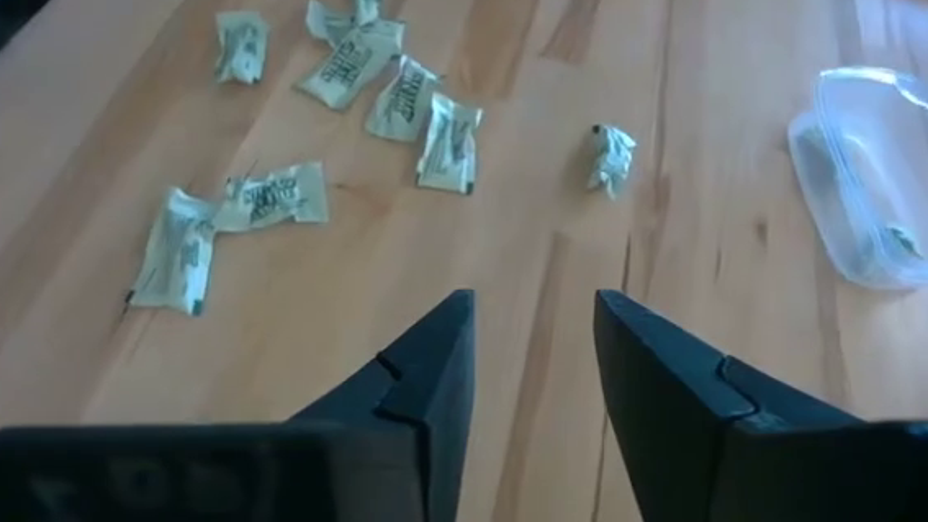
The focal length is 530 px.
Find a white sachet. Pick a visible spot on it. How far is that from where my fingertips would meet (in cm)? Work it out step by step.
Where the fingertips would meet: pixel (546, 319), depth ≈ 10.9 cm
White sachet: pixel (398, 113), depth ≈ 31.1 cm
Forward = object depth − fingertip depth = 31.1 − 10.9 = 20.2 cm
Right of the fingertips ≈ -6.7 cm
Down from the fingertips ≈ -8.6 cm
Total distance = √(forward² + right² + down²) = √(20.2² + (-6.7)² + (-8.6)²) = 23.0 cm
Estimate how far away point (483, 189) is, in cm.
30.2
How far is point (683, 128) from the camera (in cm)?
35.1
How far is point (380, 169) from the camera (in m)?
0.296
